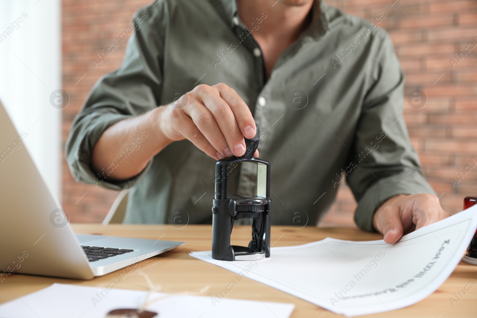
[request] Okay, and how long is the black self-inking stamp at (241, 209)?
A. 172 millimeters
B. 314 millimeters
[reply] A.
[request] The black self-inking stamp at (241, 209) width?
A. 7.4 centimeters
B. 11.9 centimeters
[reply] A.
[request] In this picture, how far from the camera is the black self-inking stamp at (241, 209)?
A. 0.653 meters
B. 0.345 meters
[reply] A.
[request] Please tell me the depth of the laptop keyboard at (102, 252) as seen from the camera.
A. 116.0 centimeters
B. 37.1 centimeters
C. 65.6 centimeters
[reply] C.
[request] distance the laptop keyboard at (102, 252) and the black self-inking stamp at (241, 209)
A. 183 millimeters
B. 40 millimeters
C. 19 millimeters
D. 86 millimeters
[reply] A.
